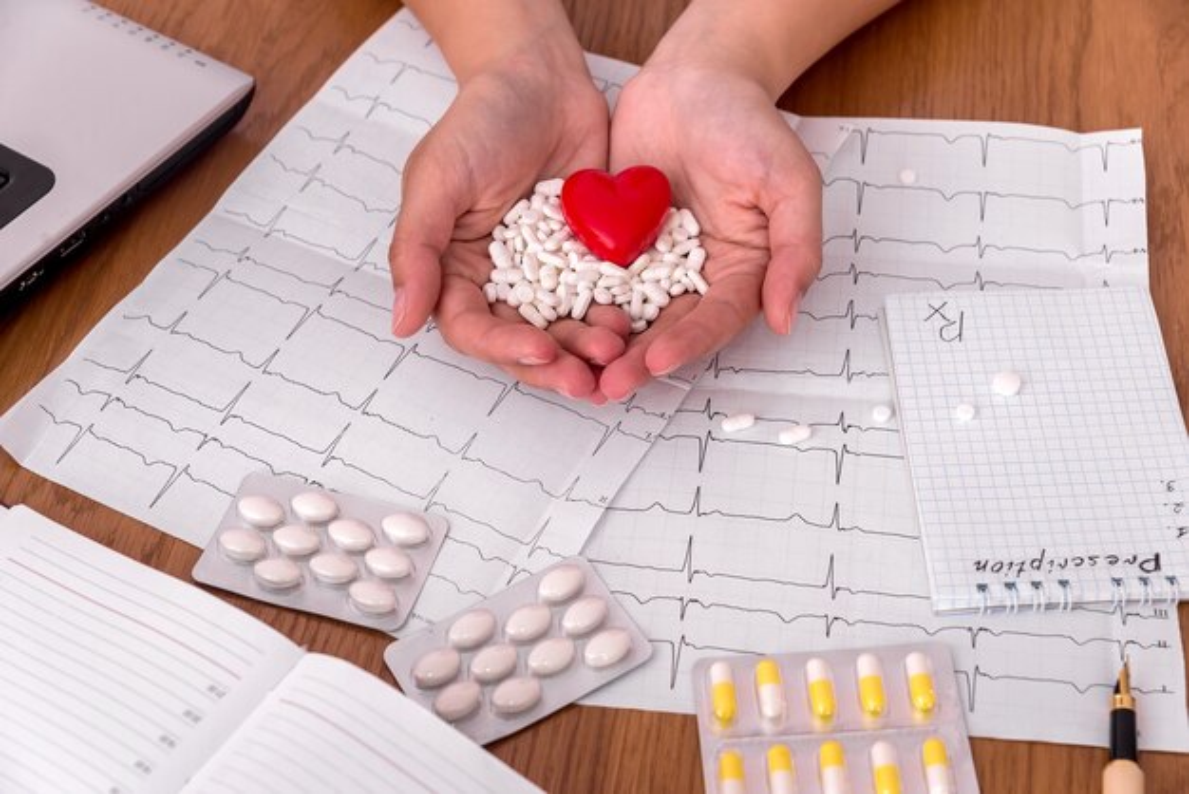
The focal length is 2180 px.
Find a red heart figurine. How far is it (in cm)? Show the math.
Pixel: (616, 209)
Endpoints: (563, 213), (667, 207)
Size in pixels = √((667 − 563)² + (213 − 207)²) = 104 px
True size ≈ 4.6 cm
Depth = focal length × true size / size in pixels = 2180 × 4.6 / 104 = 96.4 cm
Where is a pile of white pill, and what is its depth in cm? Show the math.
Pixel: (580, 274)
Endpoints: (492, 259), (701, 274)
Size in pixels = √((701 − 492)² + (274 − 259)²) = 210 px
True size ≈ 9.1 cm
Depth = focal length × true size / size in pixels = 2180 × 9.1 / 210 = 94.5 cm
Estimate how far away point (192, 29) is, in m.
1.086
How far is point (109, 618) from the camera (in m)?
0.833
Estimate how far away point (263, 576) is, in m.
0.865
